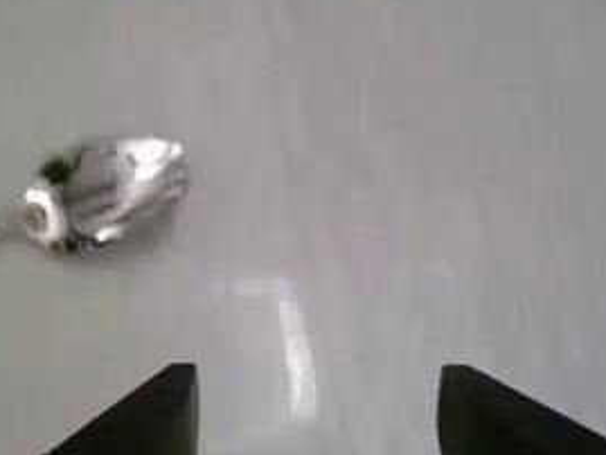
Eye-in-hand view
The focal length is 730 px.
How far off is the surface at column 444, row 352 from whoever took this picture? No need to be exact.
about 0.29 m
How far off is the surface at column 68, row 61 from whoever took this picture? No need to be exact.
about 0.29 m
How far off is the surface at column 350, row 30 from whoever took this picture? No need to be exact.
about 0.33 m
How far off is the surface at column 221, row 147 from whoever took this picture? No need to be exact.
about 0.30 m
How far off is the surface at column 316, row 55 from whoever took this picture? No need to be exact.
about 0.32 m
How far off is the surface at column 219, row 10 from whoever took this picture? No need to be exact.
about 0.32 m
